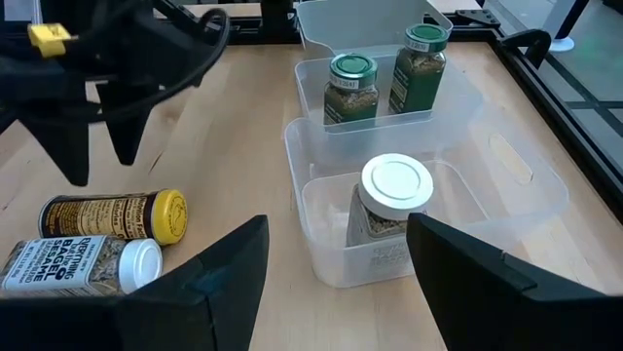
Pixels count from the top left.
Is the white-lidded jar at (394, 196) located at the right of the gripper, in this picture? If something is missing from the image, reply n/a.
yes
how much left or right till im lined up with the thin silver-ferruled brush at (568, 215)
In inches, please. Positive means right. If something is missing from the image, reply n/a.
n/a
